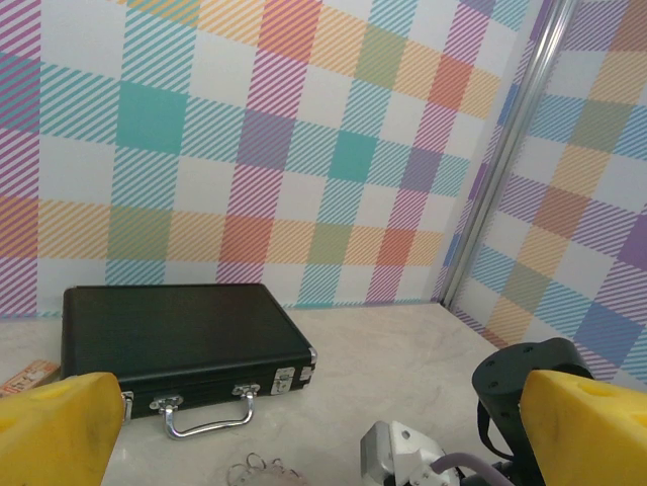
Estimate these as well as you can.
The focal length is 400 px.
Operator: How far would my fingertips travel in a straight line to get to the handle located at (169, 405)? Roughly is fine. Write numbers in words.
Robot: Sixteen inches
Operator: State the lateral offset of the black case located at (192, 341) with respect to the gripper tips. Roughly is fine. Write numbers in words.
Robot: Left by six inches
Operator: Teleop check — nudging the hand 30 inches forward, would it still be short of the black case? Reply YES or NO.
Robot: NO
